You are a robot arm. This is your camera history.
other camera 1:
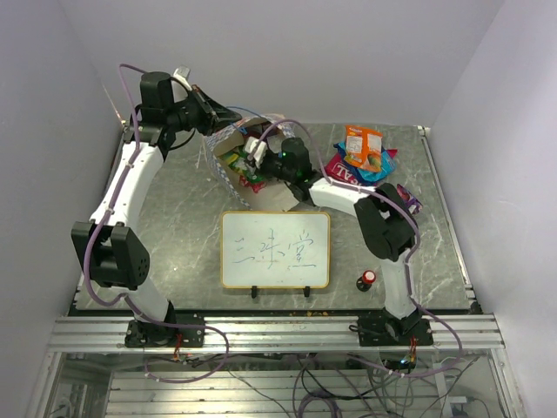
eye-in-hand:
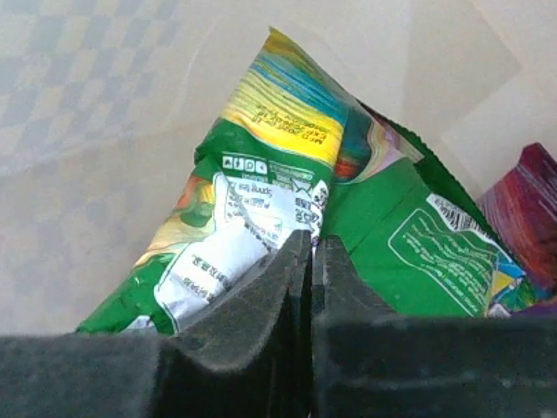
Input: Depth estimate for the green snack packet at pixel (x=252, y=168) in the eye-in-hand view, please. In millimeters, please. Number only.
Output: 154
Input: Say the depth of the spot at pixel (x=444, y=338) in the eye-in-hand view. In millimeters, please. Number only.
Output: 33
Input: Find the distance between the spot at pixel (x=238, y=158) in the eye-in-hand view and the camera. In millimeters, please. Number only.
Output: 155
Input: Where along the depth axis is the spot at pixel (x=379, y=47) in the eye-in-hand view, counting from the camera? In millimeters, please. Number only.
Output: 285
